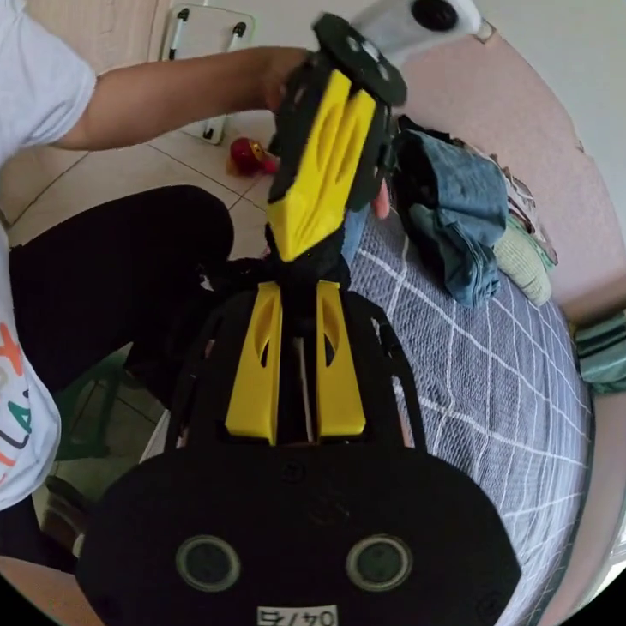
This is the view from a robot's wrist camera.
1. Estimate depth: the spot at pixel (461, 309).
Maybe 19.2 inches.
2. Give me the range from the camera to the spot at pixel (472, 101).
I'd say 20.9 inches.
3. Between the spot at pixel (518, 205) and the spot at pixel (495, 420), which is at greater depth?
The spot at pixel (518, 205), it's more distant.
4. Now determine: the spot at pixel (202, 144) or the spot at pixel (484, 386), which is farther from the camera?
It's the spot at pixel (202, 144).
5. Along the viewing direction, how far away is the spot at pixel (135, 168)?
31.3 inches or so.
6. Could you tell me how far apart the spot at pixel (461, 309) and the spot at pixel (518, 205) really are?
18.6 inches
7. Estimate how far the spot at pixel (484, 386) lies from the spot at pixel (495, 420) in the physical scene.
Roughly 3.4 inches.
